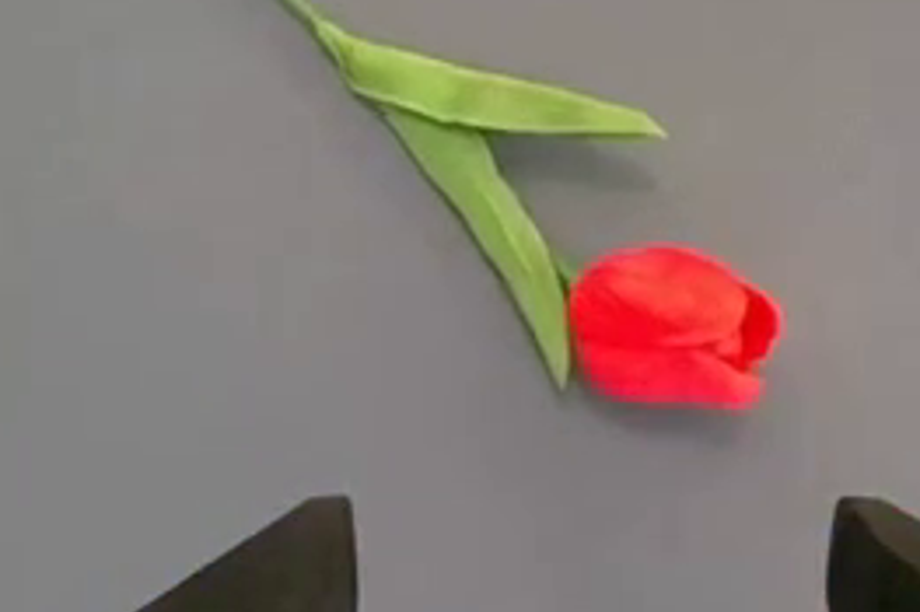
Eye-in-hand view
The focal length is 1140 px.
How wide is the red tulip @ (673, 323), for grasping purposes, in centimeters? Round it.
Close to 4 centimeters.
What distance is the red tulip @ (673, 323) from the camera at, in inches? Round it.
I'd say 10 inches.
